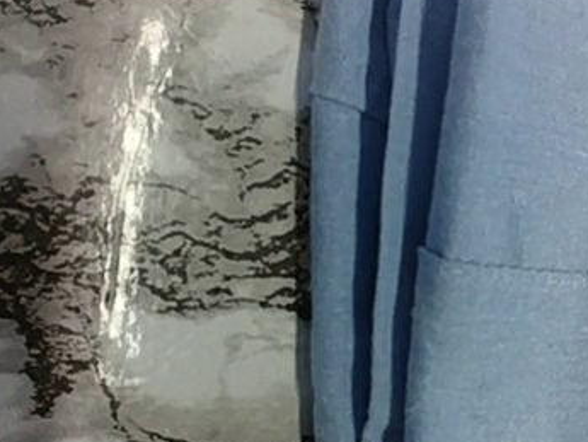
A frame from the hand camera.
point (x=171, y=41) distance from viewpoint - 7.8 cm.
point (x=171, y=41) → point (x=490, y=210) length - 5.6 cm.
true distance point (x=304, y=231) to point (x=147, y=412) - 3.6 cm.
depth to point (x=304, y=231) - 8.9 cm.
